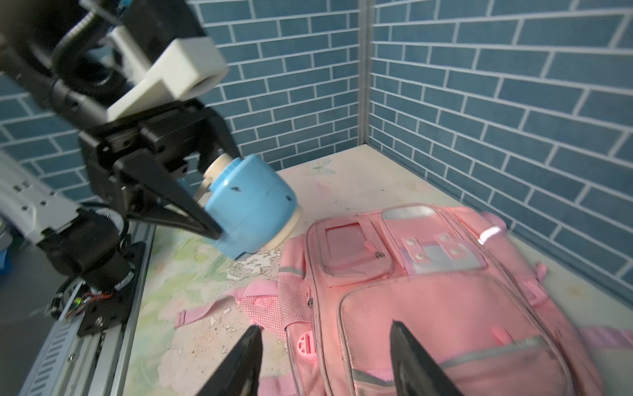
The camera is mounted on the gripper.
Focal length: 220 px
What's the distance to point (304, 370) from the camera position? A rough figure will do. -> Looks like 28 cm.
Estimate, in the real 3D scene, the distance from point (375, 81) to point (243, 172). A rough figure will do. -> Just about 74 cm.
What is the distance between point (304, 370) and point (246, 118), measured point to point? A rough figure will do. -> Close to 64 cm.
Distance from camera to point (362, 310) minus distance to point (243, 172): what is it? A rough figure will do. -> The gap is 12 cm.
